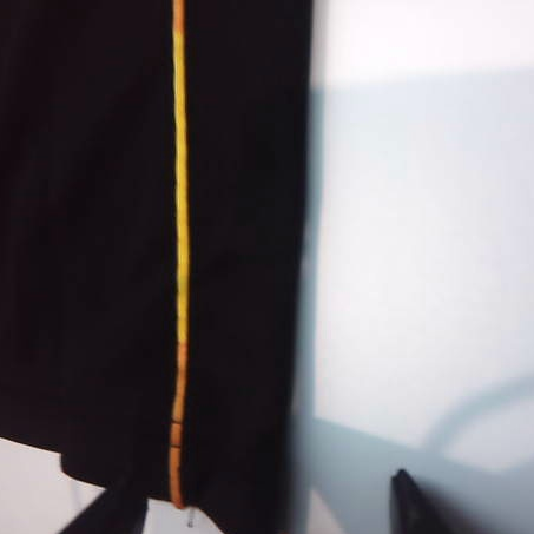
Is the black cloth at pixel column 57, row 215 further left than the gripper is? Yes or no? Yes
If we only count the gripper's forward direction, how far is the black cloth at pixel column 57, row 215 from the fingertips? 9.0 cm
